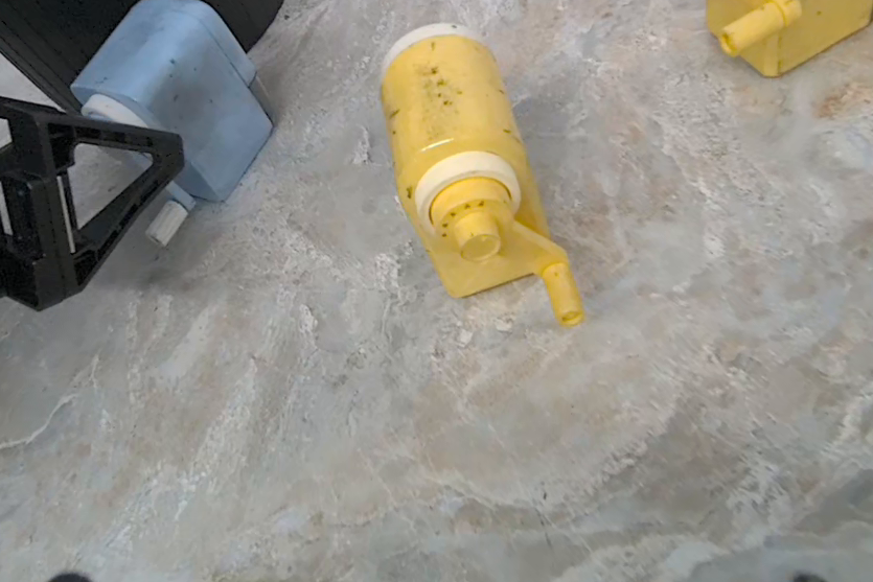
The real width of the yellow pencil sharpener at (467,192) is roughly 4 centimetres.
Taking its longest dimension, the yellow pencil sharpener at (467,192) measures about 10 centimetres.
